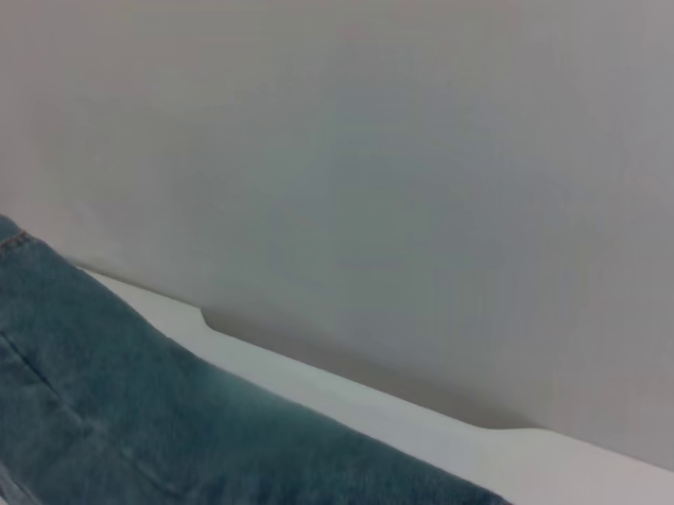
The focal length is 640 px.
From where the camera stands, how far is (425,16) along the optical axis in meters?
0.401

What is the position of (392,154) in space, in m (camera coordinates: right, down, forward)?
(0.040, -0.071, 0.464)

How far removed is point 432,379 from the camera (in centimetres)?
55.8

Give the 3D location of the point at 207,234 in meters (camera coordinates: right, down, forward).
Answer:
(-0.126, -0.017, 0.629)

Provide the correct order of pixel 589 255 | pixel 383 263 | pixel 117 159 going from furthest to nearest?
pixel 117 159
pixel 383 263
pixel 589 255

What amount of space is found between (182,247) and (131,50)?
19.9 cm

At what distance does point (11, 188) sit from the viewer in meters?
0.786

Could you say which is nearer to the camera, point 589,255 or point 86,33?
point 589,255

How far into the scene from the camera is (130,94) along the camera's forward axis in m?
0.587

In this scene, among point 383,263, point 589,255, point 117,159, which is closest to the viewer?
point 589,255

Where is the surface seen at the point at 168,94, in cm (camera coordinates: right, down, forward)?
(-14.5, -13.6, 55.9)

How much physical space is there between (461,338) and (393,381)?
98 mm

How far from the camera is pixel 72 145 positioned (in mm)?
675

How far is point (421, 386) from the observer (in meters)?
0.570

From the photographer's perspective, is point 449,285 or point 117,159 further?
point 117,159

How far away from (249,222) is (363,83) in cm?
19.1

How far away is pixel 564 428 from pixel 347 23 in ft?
1.127

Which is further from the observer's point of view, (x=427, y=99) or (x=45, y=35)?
(x=45, y=35)

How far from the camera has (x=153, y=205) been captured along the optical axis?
2.138 feet

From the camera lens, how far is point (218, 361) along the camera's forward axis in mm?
625

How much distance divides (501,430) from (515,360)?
0.196 feet

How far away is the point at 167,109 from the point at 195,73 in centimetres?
5.7

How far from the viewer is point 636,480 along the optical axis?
454 mm
